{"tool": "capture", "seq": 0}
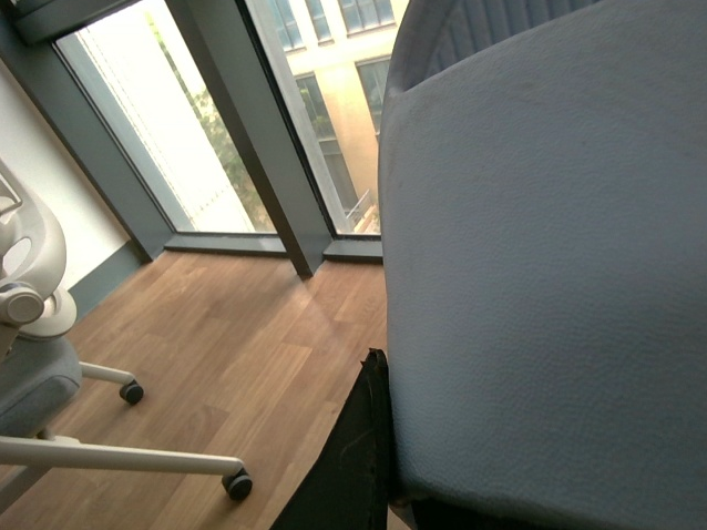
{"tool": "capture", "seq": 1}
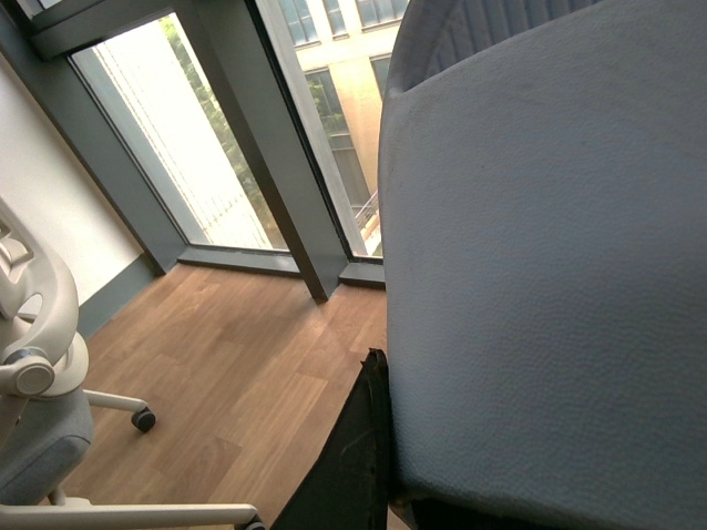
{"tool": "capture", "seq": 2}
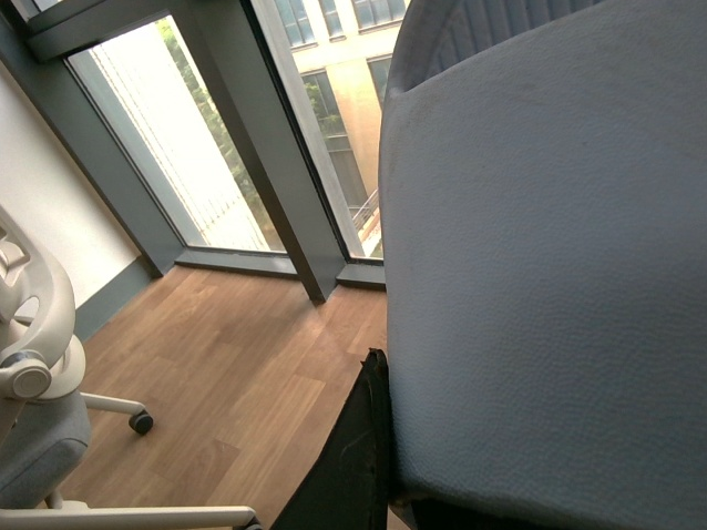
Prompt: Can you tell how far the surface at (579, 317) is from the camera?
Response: 0.063 metres

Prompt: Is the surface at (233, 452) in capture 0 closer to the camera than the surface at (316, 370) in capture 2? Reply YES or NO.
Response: YES

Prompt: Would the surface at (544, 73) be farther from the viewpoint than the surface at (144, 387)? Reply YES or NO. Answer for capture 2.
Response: NO

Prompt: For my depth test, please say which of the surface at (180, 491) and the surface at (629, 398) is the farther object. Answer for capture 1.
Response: the surface at (180, 491)

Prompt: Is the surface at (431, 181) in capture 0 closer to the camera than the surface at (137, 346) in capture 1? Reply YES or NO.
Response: YES

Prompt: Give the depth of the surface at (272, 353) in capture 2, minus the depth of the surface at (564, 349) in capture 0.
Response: 1.094 metres

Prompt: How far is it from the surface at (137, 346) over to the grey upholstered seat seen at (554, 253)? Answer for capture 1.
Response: 1.506 metres

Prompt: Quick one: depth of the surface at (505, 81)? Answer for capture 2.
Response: 0.073 metres

